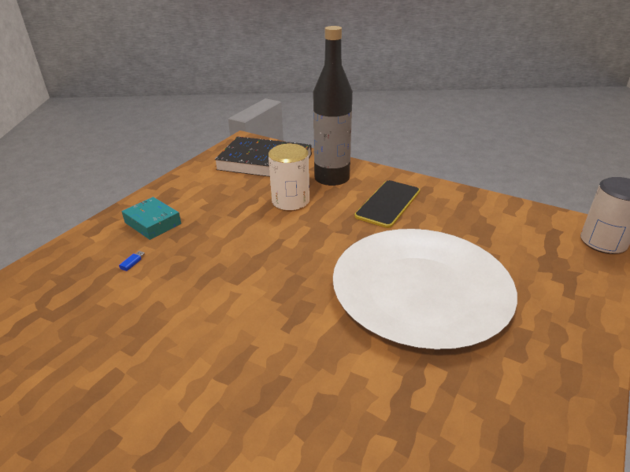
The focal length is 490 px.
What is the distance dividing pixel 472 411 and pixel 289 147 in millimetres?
553

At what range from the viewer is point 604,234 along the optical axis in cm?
79.4

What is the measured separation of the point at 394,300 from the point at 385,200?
0.276 meters

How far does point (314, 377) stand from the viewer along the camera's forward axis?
0.613 m

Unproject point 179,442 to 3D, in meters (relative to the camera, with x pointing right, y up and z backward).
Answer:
(-0.151, -0.232, -0.544)

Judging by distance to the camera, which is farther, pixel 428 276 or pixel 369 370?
pixel 428 276

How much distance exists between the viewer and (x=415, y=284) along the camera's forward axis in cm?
75.0

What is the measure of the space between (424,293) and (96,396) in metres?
0.467

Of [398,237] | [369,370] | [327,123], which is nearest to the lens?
[369,370]

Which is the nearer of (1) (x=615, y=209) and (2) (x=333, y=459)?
(2) (x=333, y=459)

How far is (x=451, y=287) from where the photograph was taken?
0.743 metres

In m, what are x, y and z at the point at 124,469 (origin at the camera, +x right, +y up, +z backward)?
(-0.204, -0.250, -0.520)

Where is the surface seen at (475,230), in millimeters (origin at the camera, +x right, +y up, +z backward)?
(288, 9, -871)

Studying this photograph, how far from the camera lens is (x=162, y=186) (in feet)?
3.333

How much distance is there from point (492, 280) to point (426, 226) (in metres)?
0.182

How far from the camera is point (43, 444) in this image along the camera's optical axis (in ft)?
1.787

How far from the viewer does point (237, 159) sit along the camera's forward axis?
3.471ft

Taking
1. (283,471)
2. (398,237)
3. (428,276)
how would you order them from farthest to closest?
(398,237) > (428,276) > (283,471)

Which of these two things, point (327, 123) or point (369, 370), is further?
point (327, 123)

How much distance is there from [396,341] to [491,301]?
0.173m

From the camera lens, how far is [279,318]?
70.0 centimetres

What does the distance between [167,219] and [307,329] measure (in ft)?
1.168

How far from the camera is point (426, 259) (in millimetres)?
800
